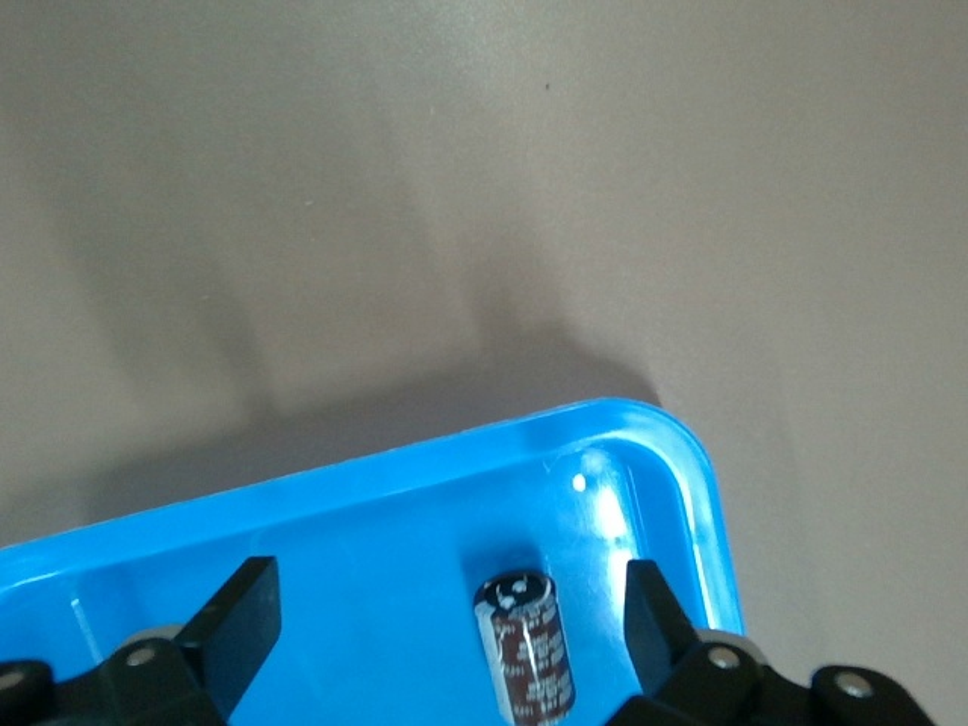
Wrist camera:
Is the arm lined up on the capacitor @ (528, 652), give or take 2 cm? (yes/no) No.
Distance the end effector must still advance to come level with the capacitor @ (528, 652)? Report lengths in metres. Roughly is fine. 0.03 m along the approach axis.
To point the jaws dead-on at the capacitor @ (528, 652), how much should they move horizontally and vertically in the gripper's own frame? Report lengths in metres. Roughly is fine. Shift 0.02 m to the right and 0.04 m down.
